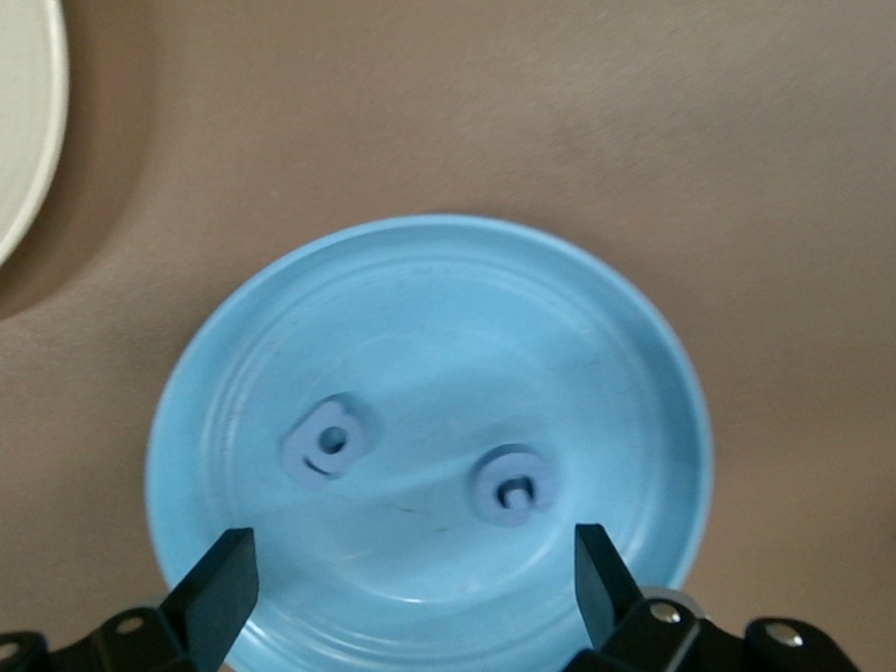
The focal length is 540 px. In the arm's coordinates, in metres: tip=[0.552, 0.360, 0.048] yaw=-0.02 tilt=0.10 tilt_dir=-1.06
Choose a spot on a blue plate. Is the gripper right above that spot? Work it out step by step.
Blue plate: pixel (412, 360)
Where the gripper would land: (415, 468)
Error right in the image: about 0.000 m
Error up in the image: about 0.043 m
Image right, in the arm's axes = (cos(yaw), sin(yaw)) = (cos(-0.02), sin(-0.02)) = (1.000, -0.020)
Image up, in the arm's axes = (-sin(yaw), cos(yaw)) = (0.020, 1.000)
Move = error right * image right + error up * image up = 0.000 * (1.000, -0.020) + 0.043 * (0.020, 1.000) = (0.001, 0.043) m
Target = tip + move = (0.552, 0.360) + (0.001, 0.043) = (0.553, 0.403) m
Distance to move = sqrt(0.001^2 + 0.043^2) = 0.043 m
Lined up (within 0.02 m)? 0.043 >= 0.02, so no
